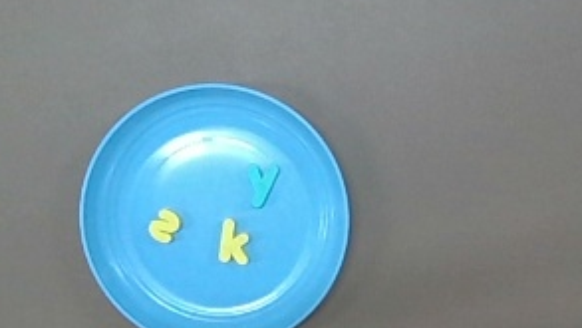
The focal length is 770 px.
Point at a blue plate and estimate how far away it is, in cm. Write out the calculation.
Location: (213, 213)
Endpoints: (120, 122), (311, 313)
Apparent size = √((311 - 120)² + (313 - 122)²) = 270 px
Actual size ≈ 19.8 cm
Distance = focal length · actual size / apparent size = 770 · 19.8 / 270 = 56.5 cm
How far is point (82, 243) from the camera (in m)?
0.59
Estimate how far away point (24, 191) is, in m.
0.58
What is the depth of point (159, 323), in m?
0.58
